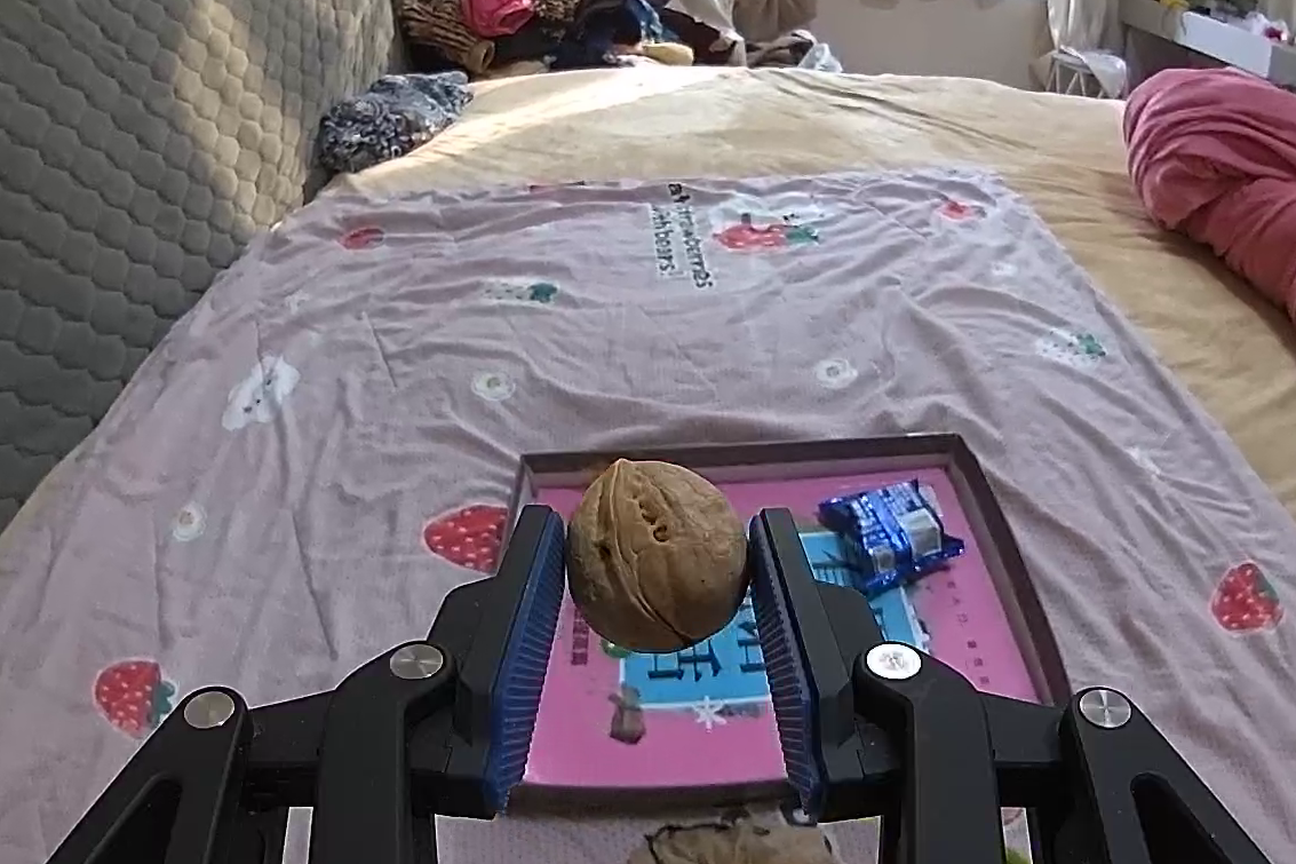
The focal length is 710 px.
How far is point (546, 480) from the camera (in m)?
0.469
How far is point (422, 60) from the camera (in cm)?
156.3
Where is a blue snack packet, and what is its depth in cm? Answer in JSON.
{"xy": [892, 528], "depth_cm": 40.6}
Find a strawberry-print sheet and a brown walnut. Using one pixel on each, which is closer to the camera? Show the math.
Strawberry-print sheet: at (561, 348), depth: about 59.6 cm
Brown walnut: at (658, 551), depth: about 11.0 cm
Depths: 11.0 < 59.6
Answer: brown walnut
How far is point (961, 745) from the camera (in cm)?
6.4
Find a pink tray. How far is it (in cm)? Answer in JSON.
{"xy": [990, 533], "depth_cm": 40.9}
